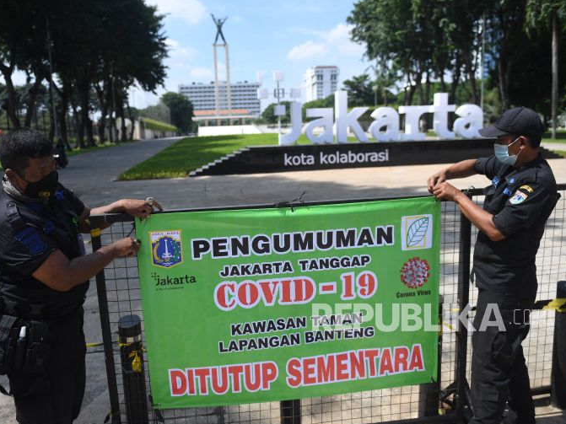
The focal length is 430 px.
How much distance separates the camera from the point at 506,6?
94.6 ft

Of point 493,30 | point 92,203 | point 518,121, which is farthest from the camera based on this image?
point 493,30

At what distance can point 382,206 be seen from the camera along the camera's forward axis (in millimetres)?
2592

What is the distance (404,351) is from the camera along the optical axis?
110 inches

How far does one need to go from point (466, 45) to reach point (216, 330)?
35.8 metres

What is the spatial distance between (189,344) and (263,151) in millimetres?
15154

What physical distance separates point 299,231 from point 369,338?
0.83 metres

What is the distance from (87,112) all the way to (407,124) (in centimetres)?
3366

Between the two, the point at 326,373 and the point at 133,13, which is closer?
the point at 326,373

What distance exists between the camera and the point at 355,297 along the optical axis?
2.64 metres

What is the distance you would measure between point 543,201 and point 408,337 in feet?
3.65

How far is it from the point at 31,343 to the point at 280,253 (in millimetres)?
1323

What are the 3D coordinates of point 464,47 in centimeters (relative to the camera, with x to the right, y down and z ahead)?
(1337, -1215, 3227)

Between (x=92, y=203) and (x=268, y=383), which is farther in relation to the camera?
(x=92, y=203)

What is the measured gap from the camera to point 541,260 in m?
5.80

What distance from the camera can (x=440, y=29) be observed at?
111 feet

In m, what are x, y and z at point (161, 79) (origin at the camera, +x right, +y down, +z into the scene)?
(-14.64, -15.95, 51.13)

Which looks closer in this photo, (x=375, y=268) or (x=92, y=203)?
(x=375, y=268)

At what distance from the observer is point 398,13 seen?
3488 centimetres

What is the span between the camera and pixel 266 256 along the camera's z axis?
2498mm

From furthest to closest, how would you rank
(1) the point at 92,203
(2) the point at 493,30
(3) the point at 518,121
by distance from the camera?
(2) the point at 493,30 > (1) the point at 92,203 > (3) the point at 518,121

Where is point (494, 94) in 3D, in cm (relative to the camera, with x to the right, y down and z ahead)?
(2902, -1611, 6028)

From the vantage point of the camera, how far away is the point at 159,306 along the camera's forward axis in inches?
97.5
